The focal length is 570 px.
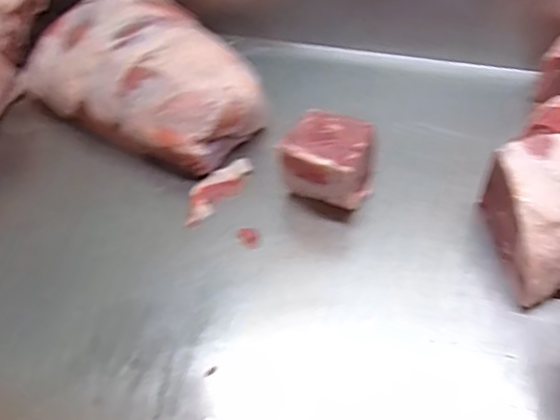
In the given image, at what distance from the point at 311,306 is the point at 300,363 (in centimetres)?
6.3

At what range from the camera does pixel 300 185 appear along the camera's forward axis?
69.8 centimetres

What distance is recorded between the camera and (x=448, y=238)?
2.248 feet

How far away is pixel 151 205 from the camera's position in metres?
0.737

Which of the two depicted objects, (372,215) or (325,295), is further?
(372,215)

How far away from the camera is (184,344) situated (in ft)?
2.055

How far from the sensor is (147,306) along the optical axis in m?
0.660

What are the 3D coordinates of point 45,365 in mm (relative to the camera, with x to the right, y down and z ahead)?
(-236, 156, 627)

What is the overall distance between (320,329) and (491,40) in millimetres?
599

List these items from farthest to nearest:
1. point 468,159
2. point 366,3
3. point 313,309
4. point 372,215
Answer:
1. point 366,3
2. point 468,159
3. point 372,215
4. point 313,309

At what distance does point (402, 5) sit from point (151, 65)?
455 mm

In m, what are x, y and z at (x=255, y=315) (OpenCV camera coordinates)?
(-0.025, 0.113, 0.638)

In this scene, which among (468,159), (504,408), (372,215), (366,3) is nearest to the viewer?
(504,408)

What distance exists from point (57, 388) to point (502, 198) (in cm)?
51.8

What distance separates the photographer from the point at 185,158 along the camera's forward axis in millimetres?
755

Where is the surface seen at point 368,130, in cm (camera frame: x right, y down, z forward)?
(11.2, -10.1, 70.6)

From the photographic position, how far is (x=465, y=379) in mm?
588

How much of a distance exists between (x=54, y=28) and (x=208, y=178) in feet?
1.077

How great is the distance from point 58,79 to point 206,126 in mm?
227

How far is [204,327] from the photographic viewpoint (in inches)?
25.03

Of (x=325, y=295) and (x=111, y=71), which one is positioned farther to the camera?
(x=111, y=71)

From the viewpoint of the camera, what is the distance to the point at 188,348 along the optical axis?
624 mm
